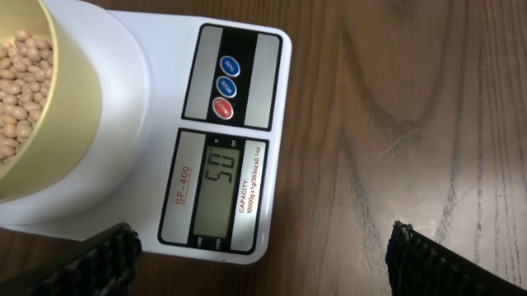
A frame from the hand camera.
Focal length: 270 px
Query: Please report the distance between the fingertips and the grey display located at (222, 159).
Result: 3.0 inches in a straight line.
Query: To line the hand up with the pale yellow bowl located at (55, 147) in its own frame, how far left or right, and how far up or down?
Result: It's 3.6 inches left and 0.9 inches up.
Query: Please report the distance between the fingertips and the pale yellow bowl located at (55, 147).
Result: 3.9 inches in a straight line.
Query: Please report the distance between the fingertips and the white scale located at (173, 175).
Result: 3.3 inches in a straight line.
